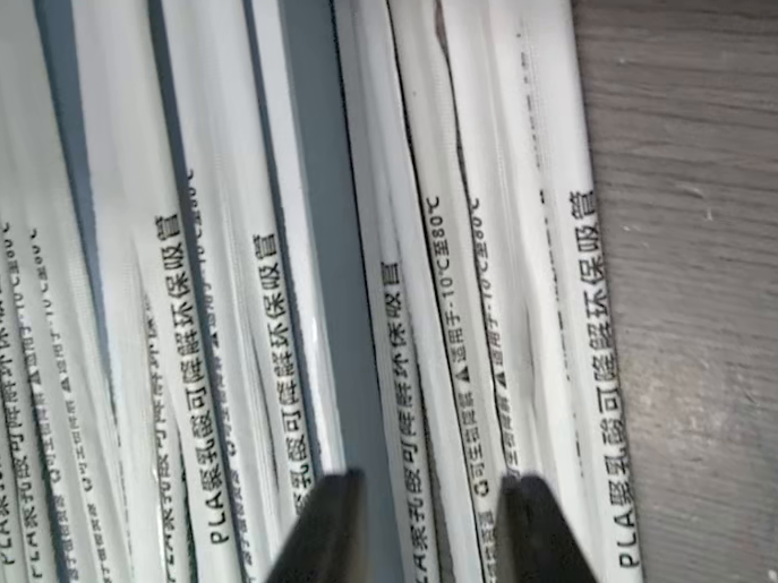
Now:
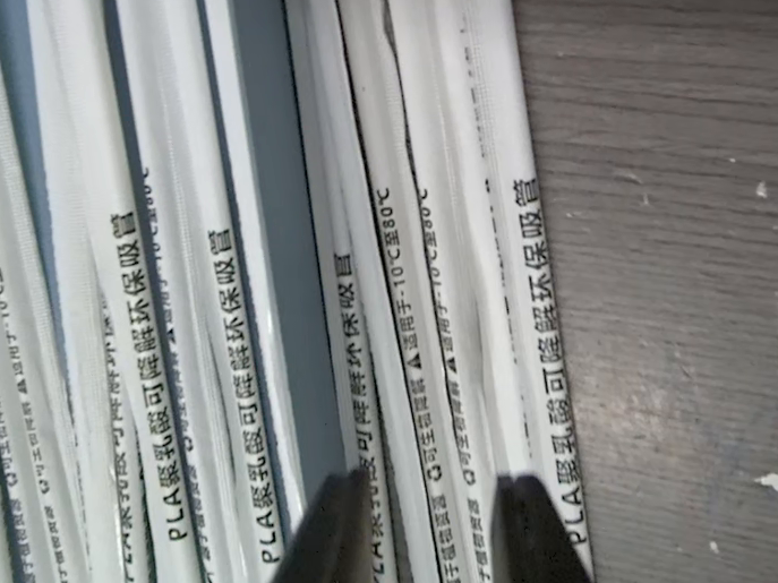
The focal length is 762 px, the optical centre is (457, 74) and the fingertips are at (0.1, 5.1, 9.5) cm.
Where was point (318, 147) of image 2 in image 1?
[367, 153]
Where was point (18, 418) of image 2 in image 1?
[62, 416]
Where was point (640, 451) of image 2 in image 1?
[697, 474]
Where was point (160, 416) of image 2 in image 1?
[202, 419]
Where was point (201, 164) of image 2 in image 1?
[246, 168]
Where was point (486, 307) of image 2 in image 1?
[538, 322]
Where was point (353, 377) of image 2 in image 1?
[400, 388]
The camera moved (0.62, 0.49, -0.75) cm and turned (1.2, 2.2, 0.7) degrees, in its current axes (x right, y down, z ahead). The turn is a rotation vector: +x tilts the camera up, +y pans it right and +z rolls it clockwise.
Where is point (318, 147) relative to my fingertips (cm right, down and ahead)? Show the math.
Same point in image 1: (367, 153)
Lens distortion: small
Corrected for the turn = (367, 153) rotated by (-1.2, -2.2, -0.7) degrees = (338, 171)
Disparity in y = 171 - 147 = 24 px
Pixels from centre = 171 - 74 = 97 px
Depth = (focal length * move down - pixels from centre * move ahead) / disparity = (762 * 0.49 - 97 * (-0.75)) / 24 = (373.38 - (-72.75)) / 24 = 446.13 / 24 = 18.6 cm
Right of the camera = (x - centre x) * depth / focal length = (318 - 457) * 18.6 / 762 = -3.4 cm
Down from the camera = (y - centre y) * depth / focal length = (147 - 74) * 18.6 / 762 = 1.8 cm
From the fingertips = (right, down, depth) - fingertips = (-3.4, 1.8, 18.6) - (0.1, 5.1, 9.5) = (-3.5, -3.3, 9.1) cm
Would closing now pinch that exact spot? no
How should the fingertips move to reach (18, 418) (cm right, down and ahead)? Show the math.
Same point in image 1: (62, 416)
Lens distortion: small
Corrected for the turn = (62, 416) rotated by (-1.2, -2.2, -0.7) degrees = (24, 448)
Disparity in y = 448 - 418 = 30 px
Pixels from centre = 448 - 74 = 374 px
Depth = (focal length * move down - pixels from centre * move ahead) / disparity = (762 * 0.49 - 374 * (-0.75)) / 30 = (373.38 - (-280.5)) / 30 = 653.88 / 30 = 21.8 cm
Right of the camera: about -12.5 cm
Down from the camera: about 9.2 cm
From the fingertips = (right, down, depth) - fingertips = (-12.5, 9.2, 21.8) - (0.1, 5.1, 9.5) = (-12.6, 4.1, 12.3) cm
Would closing now pinch that exact spot? no
